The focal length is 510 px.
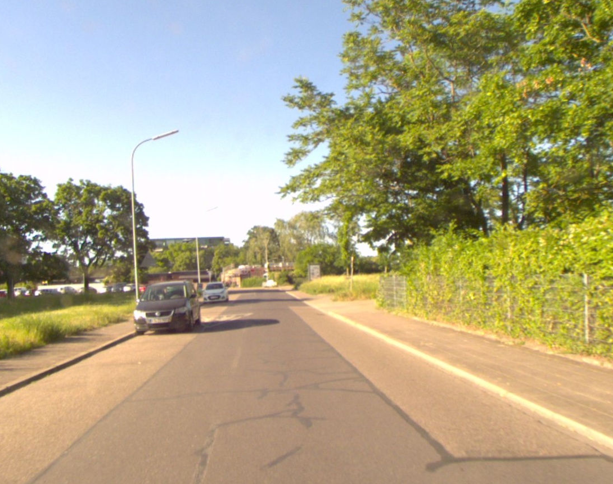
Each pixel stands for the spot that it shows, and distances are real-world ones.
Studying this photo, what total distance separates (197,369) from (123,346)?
5122 mm

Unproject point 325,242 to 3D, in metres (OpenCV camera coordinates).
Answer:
(2.34, 0.22, 80.01)

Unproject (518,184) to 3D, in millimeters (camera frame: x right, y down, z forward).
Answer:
(14734, -3950, 38578)

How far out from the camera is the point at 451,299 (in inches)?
549

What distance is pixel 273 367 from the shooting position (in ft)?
30.7

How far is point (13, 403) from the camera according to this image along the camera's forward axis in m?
7.09

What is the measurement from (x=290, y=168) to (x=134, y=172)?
8003mm

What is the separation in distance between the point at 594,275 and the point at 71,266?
57.2 metres

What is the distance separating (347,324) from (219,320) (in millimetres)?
5554

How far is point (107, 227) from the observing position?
180ft

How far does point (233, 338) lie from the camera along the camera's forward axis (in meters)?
13.8

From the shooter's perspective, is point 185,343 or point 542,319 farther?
point 185,343

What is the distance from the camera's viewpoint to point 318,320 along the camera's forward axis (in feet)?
64.5

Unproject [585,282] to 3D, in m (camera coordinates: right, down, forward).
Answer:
(4.24, 0.66, 8.34)

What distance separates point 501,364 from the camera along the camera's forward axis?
29.6 feet

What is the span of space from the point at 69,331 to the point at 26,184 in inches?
2134

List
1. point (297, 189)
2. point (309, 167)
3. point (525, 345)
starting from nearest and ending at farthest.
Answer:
point (525, 345), point (309, 167), point (297, 189)

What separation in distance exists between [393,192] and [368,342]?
12.4 metres

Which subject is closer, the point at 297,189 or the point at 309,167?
the point at 309,167

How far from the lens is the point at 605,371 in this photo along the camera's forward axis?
7.81m

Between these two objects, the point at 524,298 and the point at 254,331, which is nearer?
the point at 524,298

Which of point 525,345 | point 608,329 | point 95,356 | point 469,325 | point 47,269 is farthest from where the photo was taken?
point 47,269

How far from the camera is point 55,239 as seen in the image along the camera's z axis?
55.4m
